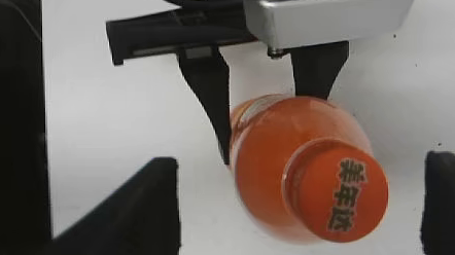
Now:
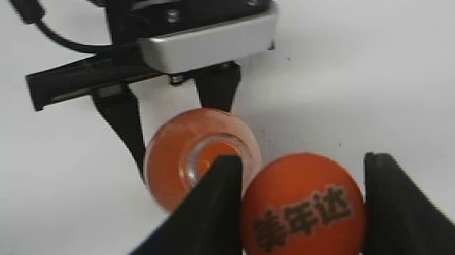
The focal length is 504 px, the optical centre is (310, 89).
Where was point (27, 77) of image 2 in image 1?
[108, 24]
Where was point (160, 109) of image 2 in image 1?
[247, 78]
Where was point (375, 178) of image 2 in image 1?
on the gripper
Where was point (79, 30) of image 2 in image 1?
out of view
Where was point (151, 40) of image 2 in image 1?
[260, 3]
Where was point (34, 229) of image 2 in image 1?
[99, 188]
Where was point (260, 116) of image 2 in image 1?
[355, 98]
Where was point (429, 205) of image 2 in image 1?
on the gripper
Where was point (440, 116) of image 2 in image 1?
out of view
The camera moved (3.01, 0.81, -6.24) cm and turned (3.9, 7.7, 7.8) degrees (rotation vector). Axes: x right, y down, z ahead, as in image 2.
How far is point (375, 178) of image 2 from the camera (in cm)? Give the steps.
Same point in image 1: it moves with the camera, so can't triangulate
Depth ≈ 10.4 cm
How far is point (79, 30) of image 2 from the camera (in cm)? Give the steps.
Same point in image 1: out of view, so can't triangulate
Depth ≈ 42.5 cm
